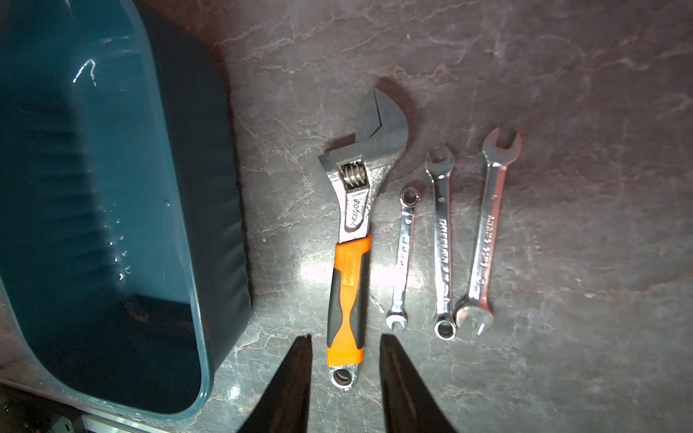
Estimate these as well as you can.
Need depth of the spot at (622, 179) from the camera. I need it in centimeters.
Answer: about 12.9 centimeters
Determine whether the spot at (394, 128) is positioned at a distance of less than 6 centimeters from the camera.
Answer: no
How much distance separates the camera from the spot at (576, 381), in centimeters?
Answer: about 15.8 centimeters
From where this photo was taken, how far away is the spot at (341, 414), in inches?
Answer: about 8.3 inches
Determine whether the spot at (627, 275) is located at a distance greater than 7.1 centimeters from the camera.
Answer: yes
